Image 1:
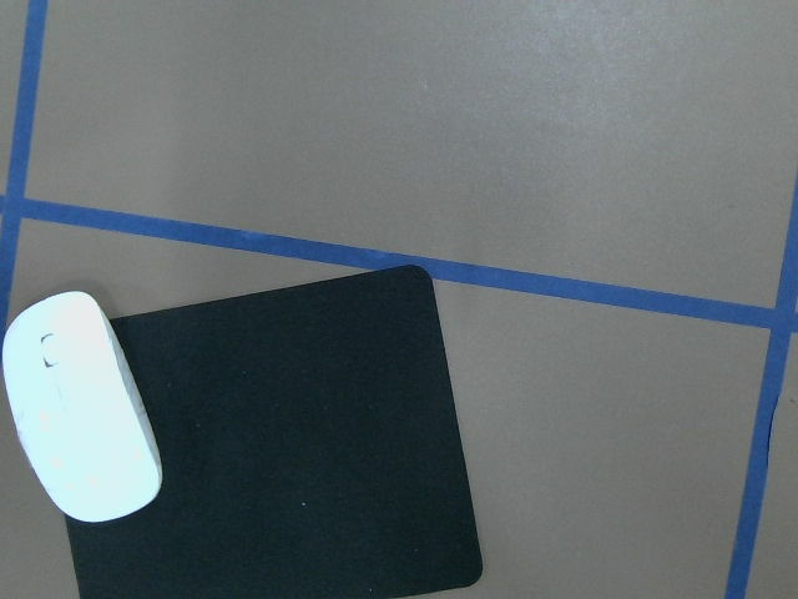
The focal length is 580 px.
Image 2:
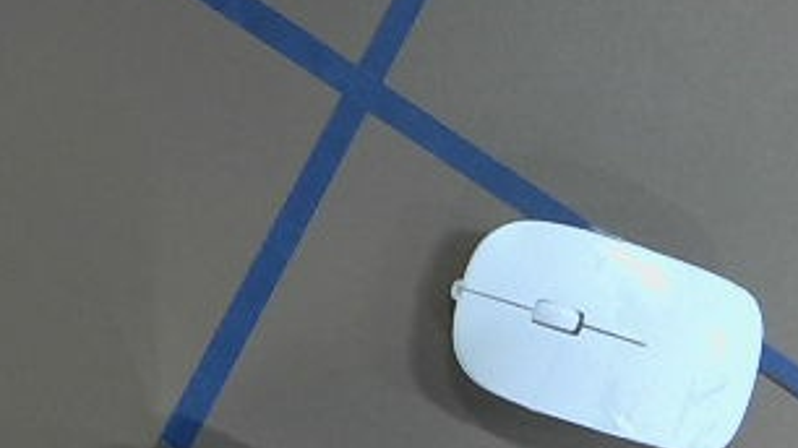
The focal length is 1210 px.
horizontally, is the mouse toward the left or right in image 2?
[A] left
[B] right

B

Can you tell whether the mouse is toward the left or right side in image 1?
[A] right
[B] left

B

